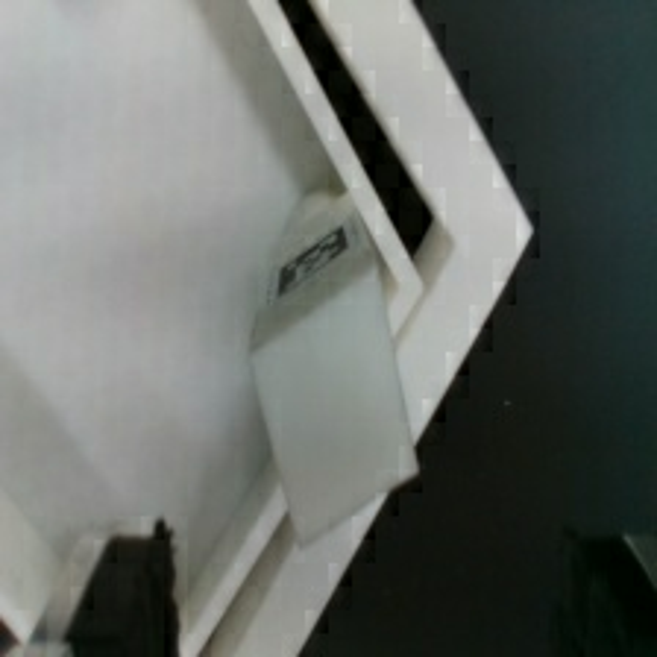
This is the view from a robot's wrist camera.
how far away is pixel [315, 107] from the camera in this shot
Pixel [315, 107] appears at a camera distance of 5.9 in.
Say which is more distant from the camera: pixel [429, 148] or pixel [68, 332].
Between pixel [68, 332] and pixel [429, 148], the one that lies farther from the camera is pixel [68, 332].
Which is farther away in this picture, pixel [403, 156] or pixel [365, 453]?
Of pixel [403, 156] and pixel [365, 453], the one with the larger depth is pixel [403, 156].
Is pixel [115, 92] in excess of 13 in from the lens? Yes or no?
No.
